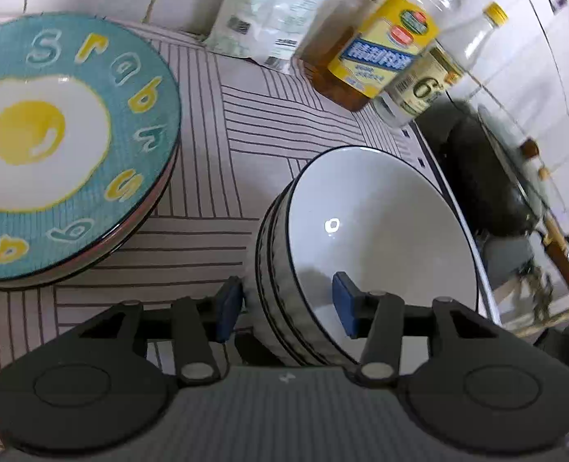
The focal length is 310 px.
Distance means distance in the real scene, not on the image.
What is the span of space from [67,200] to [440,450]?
0.587 ft

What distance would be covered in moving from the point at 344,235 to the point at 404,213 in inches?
1.66

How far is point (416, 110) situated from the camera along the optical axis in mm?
389

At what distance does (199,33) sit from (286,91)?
0.126 m

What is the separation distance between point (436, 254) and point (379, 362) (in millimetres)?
138

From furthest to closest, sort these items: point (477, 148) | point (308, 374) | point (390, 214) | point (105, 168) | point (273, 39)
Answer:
point (477, 148) > point (273, 39) > point (390, 214) > point (105, 168) > point (308, 374)

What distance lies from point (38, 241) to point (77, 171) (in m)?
0.051

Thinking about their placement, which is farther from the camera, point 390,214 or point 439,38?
point 439,38

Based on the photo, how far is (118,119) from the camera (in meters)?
0.167

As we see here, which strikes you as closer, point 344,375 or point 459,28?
point 344,375

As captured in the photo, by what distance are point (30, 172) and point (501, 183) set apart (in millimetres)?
568

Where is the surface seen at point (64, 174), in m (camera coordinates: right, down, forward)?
(-0.124, -0.030, 0.139)

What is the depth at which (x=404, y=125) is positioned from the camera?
424mm

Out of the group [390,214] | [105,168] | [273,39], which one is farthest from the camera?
[273,39]

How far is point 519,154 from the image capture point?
43.8cm

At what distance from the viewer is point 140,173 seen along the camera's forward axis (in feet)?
0.476

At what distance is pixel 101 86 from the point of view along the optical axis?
6.66 inches

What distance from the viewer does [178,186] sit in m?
0.197

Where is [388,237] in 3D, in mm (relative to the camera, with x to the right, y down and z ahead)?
(67, 4, 192)

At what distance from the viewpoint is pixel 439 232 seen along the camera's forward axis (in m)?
0.180

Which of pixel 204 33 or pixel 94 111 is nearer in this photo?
pixel 94 111

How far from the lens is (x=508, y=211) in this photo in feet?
1.369

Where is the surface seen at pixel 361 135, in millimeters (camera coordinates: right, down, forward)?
(95, -118, 359)
